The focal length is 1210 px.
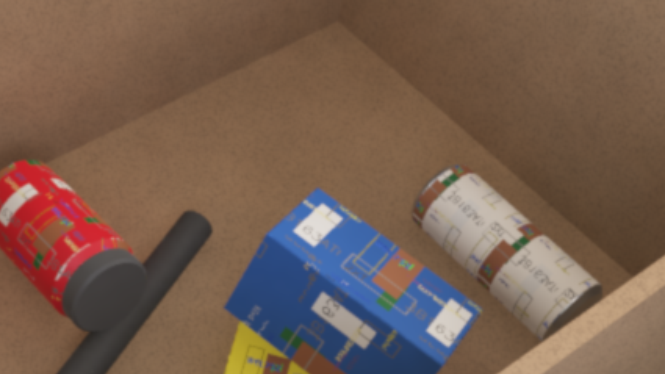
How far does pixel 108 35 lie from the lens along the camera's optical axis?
2.691 ft

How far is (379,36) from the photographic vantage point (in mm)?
986

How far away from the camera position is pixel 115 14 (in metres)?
0.811

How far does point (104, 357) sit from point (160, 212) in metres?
0.144

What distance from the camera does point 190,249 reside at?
2.659 feet

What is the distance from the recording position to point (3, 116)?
798 mm

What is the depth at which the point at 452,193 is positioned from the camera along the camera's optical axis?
84.3 cm

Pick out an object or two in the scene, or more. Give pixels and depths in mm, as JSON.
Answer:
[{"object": "jar", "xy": [61, 246], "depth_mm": 727}, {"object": "box", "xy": [351, 309], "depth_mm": 699}]

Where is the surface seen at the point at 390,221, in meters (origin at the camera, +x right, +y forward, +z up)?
(0.041, 0.885, -0.025)

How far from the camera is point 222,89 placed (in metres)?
0.944

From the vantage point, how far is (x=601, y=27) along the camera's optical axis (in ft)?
2.669

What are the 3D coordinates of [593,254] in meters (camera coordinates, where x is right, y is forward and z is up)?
(0.186, 0.897, -0.049)
